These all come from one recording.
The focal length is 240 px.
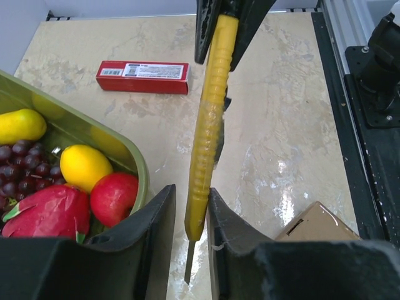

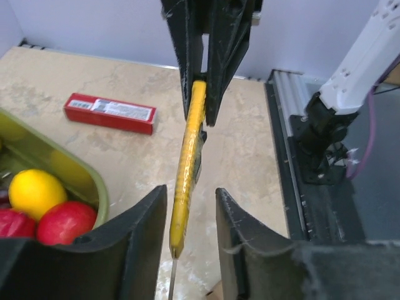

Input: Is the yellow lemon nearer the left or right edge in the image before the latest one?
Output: Left.
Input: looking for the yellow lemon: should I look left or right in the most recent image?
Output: Left.
